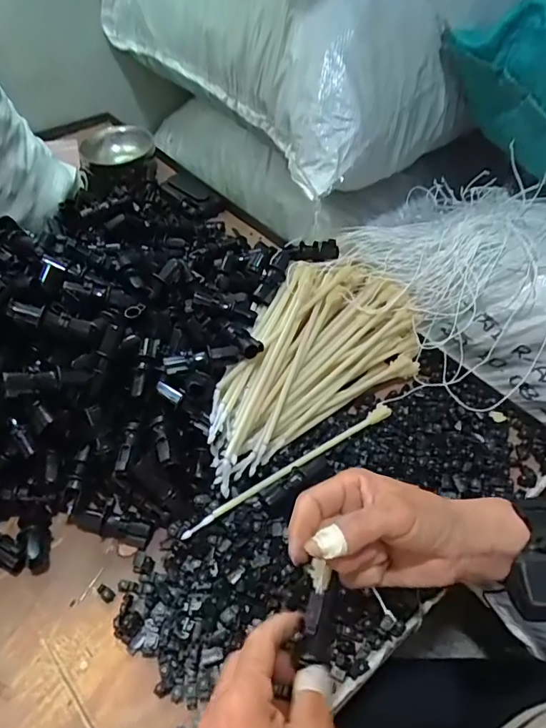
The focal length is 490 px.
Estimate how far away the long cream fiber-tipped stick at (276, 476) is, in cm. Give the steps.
Opposite edges: (181, 540), (387, 408)
Real span ≈ 22.3 cm
Span in the image = √((387 − 181)² + (540 − 408)²) = 245 px
Depth = focal length × real span / span in the image = 490 × 22.3 / 245 = 44.6 cm
